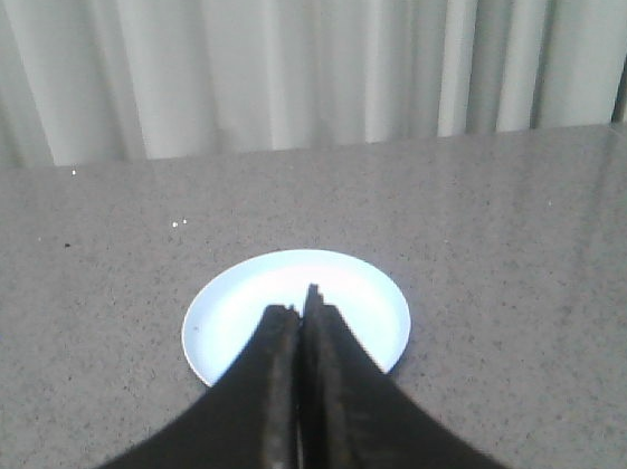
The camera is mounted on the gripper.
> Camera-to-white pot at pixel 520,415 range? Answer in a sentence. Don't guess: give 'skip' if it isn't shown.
skip
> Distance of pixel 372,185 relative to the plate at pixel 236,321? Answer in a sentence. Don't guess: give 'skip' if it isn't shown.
A string stretched from the plate at pixel 236,321 to pixel 372,185 would measure 26.6 cm.
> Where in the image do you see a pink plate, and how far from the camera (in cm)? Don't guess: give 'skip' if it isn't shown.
skip
